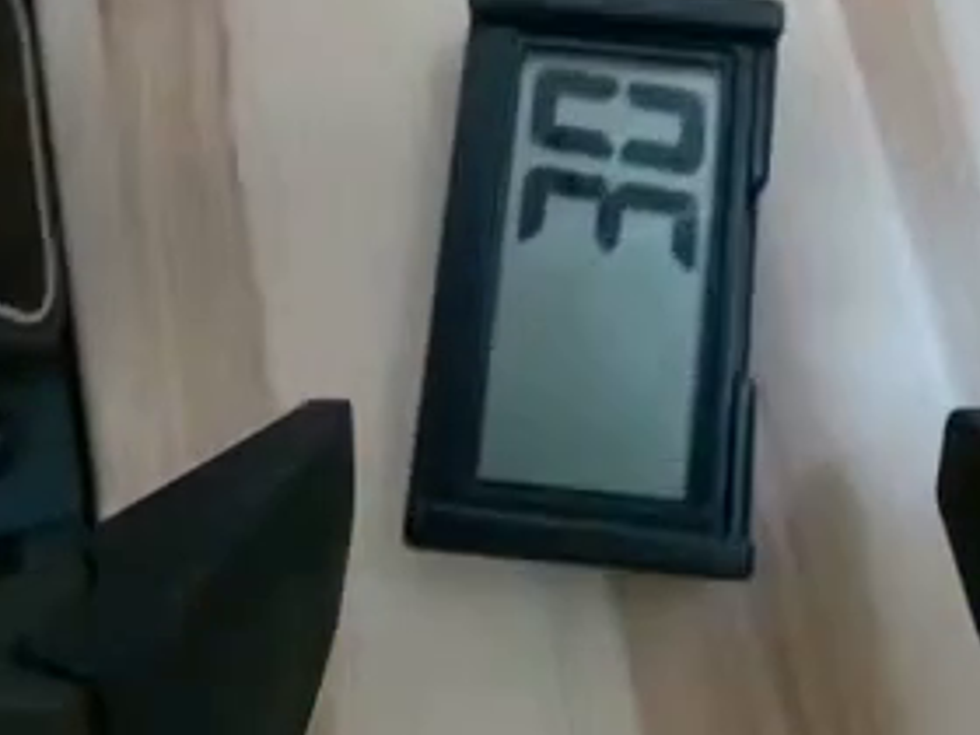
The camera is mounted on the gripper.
The longest side of the grey display located at x=610, y=162 is approximately 5 cm.
For the grey display located at x=610, y=162, the width is 2 cm.
The camera's distance to the small black-framed digital display located at x=589, y=397 comes out to 12 cm.
The grey display located at x=610, y=162 lies at roughly 13 cm from the camera.
